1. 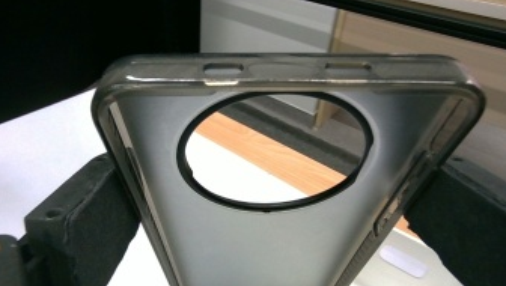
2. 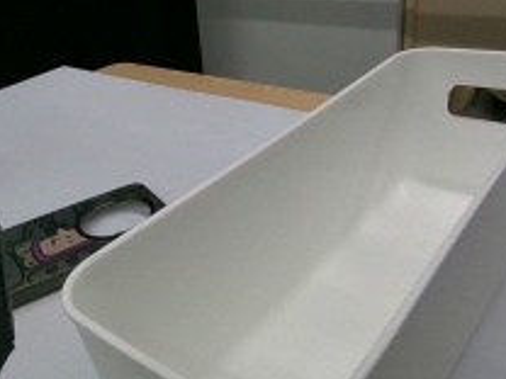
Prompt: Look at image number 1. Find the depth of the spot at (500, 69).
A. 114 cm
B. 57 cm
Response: A.

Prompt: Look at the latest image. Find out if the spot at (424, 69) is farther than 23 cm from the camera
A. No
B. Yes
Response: B.

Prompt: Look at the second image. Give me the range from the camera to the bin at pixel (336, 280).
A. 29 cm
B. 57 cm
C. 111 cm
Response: A.

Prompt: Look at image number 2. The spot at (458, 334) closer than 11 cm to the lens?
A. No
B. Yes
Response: A.

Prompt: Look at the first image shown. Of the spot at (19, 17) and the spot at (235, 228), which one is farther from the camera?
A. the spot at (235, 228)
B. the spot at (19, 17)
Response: B.

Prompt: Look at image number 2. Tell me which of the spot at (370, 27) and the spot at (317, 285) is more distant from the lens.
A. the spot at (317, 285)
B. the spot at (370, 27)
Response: B.

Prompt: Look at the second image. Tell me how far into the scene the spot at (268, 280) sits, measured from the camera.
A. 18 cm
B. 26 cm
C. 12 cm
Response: B.

